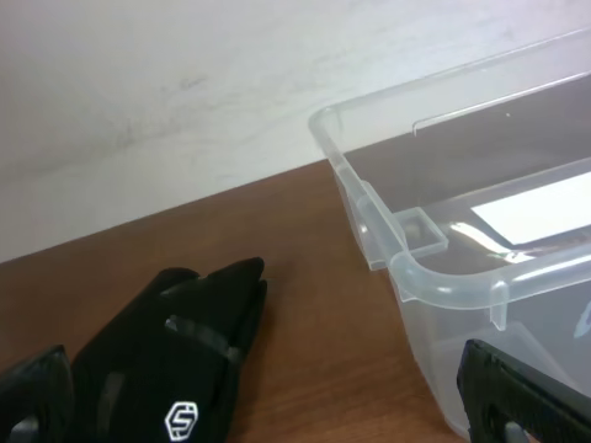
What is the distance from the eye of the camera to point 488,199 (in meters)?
0.419

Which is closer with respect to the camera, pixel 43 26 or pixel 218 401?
pixel 218 401

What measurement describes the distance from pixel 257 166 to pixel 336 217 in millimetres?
194

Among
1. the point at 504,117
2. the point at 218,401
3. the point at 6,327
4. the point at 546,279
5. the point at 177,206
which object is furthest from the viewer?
the point at 177,206

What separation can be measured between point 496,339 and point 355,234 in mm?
262

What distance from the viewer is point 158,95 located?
0.545 meters

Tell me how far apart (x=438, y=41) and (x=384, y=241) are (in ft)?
1.638

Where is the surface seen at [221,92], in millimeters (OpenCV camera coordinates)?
(-106, -181, 558)

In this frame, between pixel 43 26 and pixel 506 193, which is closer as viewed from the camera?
pixel 506 193

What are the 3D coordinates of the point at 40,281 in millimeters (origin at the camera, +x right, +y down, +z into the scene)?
(-354, 83, 527)

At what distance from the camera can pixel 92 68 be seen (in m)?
0.515

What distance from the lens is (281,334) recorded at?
337 mm

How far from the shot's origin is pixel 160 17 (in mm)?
504

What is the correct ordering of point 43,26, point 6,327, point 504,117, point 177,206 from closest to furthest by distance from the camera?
1. point 504,117
2. point 6,327
3. point 43,26
4. point 177,206

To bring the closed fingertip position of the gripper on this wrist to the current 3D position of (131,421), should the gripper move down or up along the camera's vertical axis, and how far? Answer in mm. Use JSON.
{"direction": "down", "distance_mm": 90}

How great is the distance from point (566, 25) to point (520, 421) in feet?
2.308

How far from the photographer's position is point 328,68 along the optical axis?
0.568m

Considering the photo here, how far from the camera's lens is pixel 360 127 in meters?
0.384

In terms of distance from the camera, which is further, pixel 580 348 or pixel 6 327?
pixel 6 327

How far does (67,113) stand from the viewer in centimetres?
53.5

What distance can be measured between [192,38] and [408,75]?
0.309 metres

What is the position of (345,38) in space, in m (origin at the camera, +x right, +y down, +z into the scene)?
(0.067, -0.251, 0.554)

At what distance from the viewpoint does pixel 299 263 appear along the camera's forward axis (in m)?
0.417

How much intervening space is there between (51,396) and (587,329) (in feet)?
0.686

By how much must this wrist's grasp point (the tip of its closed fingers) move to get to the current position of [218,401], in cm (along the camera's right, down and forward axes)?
(-4.4, 8.6, 16.7)

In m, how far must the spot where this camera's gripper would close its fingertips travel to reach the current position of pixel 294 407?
0.204

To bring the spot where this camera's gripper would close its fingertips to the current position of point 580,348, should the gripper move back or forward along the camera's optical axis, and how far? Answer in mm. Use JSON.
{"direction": "forward", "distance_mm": 99}
